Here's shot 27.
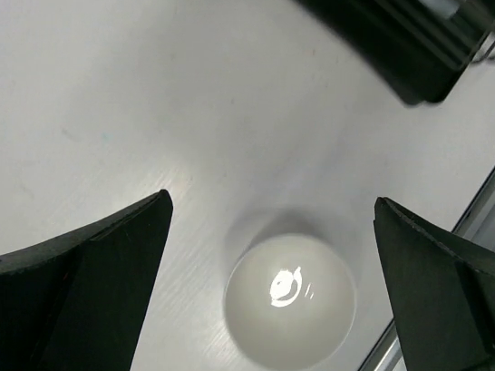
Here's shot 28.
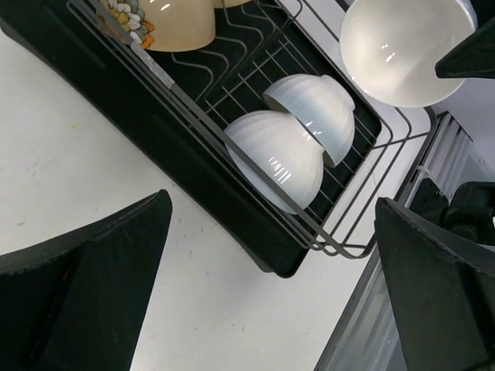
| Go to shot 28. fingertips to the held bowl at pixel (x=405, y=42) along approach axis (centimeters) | 20 |
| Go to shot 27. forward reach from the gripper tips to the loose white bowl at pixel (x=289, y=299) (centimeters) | 4 |
